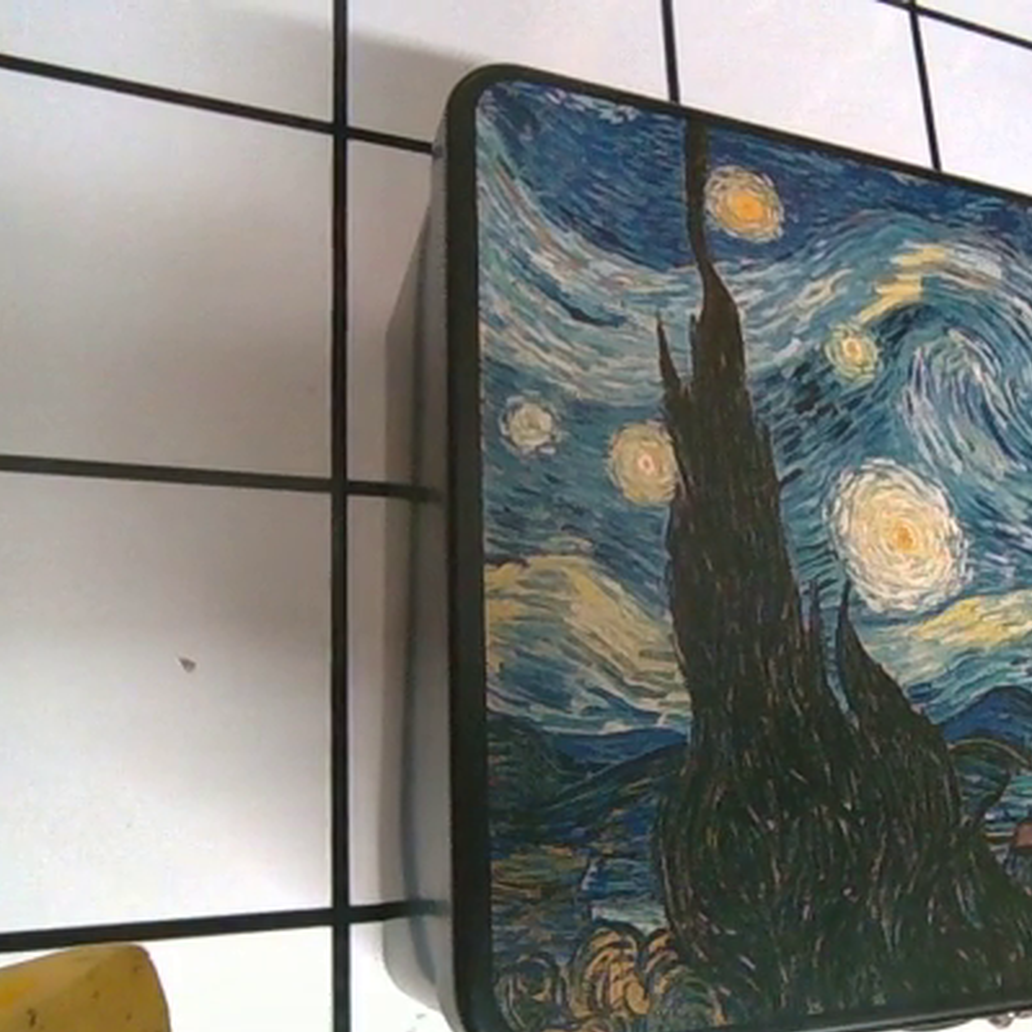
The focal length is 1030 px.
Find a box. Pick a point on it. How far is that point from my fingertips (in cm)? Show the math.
Where the fingertips would meet: pixel (664, 999), depth ≈ 9.4 cm
Box: pixel (909, 647), depth ≈ 19.4 cm
Forward = object depth − fingertip depth = 19.4 − 9.4 = 10.0 cm
Right of the fingertips ≈ 4.8 cm
Down from the fingertips ≈ -3.0 cm
Straight-line distance = √(forward² + right² + down²) = √(10.0² + 4.8² + (-3.0)²) = 11.5 cm
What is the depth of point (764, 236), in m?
0.204
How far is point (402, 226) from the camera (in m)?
0.269
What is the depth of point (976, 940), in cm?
18.5
